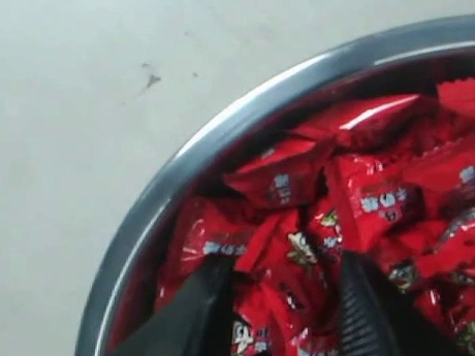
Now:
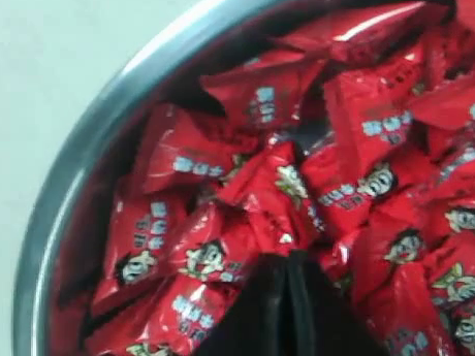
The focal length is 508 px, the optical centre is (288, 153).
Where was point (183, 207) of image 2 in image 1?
hidden
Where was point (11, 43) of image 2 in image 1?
[70, 152]
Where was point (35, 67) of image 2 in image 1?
[90, 170]
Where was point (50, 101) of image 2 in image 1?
[103, 198]
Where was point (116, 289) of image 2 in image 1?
out of view
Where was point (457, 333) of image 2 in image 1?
out of view
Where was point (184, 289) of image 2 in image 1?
out of view
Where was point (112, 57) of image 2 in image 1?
[153, 155]
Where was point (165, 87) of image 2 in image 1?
[193, 183]
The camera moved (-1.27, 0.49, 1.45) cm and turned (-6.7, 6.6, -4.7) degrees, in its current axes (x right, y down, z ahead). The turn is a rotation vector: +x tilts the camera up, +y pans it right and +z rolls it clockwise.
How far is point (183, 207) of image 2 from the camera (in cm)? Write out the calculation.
In image 1: hidden, so can't triangulate
Depth by eye ≈ 14.8 cm
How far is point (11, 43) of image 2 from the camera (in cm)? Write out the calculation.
In image 1: (70, 152)
Lens distortion: small
With the camera's turn undone = (70, 152) rotated by (6.7, -6.6, 4.7) degrees = (-2, 69)
Parallax in y = 69 - 43 = 26 px
Pixels from centre = 69 - 153 = -84 px
Depth = (focal length × move down - pixels from centre × move ahead) / parallax = (508 × 0.49 - (-84) × 1.45) / 26 = (248.92 - (-121.8)) / 26 = 370.72 / 26 = 14.3 cm
